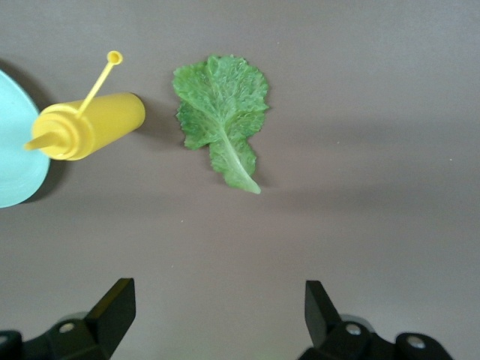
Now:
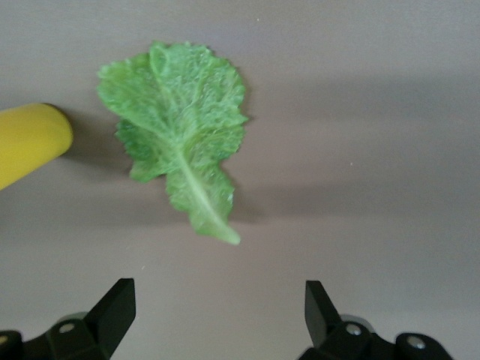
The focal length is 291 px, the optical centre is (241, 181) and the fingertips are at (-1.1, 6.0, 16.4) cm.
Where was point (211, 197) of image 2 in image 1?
[241, 161]
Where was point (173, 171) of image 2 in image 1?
[216, 141]
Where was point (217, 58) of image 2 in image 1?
[250, 66]
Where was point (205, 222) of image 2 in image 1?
[236, 177]
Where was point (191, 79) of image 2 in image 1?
[232, 79]
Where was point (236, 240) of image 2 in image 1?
[258, 191]
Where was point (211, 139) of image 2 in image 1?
[242, 121]
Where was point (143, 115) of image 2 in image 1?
[200, 100]
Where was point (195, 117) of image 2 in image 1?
[234, 103]
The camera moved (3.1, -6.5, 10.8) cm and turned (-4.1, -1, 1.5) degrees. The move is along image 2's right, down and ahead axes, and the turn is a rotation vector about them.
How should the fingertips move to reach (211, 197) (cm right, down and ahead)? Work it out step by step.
Same point in image 1: (241, 161)
Lens distortion: small
Corrected for the turn = (241, 161) rotated by (4.1, 1, -1.5) degrees = (245, 140)
Shift in y = 140 − 197 = -57 px
Pixels from centre = 140 − 181 = -41 px
Depth = (focal length × move down − pixels from centre × move ahead) ÷ shift = (291 × (-6.5) − (-41) × 10.8) ÷ (-57) = (-1891.5 − (-442.8)) ÷ (-57) = -1448.7 ÷ (-57) = 25.4 cm
Right of the camera = (x − centre x) × depth ÷ focal length = (211 − 241) × 25.4 ÷ 291 = -2.6 cm
Down from the camera = (y − centre y) × depth ÷ focal length = (197 − 181) × 25.4 ÷ 291 = 1.4 cm
From the fingertips = (right, down, depth) − fingertips = (-2.6, 1.4, 25.4) − (-1.1, 6.0, 16.4) = (-1.5, -4.6, 9.0) cm
Between the fingers? no
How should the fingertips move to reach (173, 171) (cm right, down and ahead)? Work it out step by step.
Same point in image 1: (216, 141)
Lens distortion: small
Corrected for the turn = (216, 141) rotated by (4.1, 1, -1.5) degrees = (220, 120)
Shift in y = 120 − 171 = -51 px
Pixels from centre = 120 − 181 = -61 px
Depth = (focal length × move down − pixels from centre × move ahead) ÷ shift = (291 × (-6.5) − (-61) × 10.8) ÷ (-51) = (-1891.5 − (-658.8)) ÷ (-51) = -1232.7 ÷ (-51) = 24.2 cm
Right of the camera = (x − centre x) × depth ÷ focal length = (173 − 241) × 24.2 ÷ 291 = -5.7 cm
Down from the camera = (y − centre y) × depth ÷ focal length = (171 − 181) × 24.2 ÷ 291 = -0.8 cm
From the fingertips = (right, down, depth) − fingertips = (-5.7, -0.8, 24.2) − (-1.1, 6.0, 16.4) = (-4.6, -6.8, 7.8) cm
Between the fingers? no
